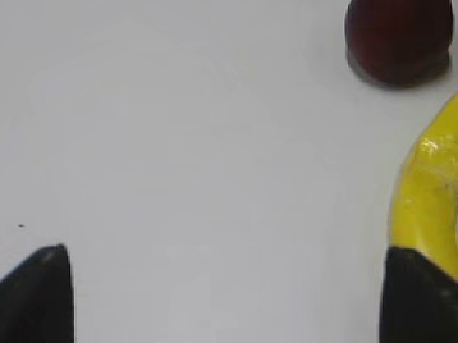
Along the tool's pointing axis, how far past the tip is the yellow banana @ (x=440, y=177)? Around 8.6in to go.
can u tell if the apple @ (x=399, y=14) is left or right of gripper Right, judging by the image.
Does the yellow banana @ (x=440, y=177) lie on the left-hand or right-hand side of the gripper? I'd say right.
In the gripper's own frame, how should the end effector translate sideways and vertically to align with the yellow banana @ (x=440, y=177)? Go 4.8in right and 3.0in down.
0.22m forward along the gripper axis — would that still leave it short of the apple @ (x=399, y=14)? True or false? True
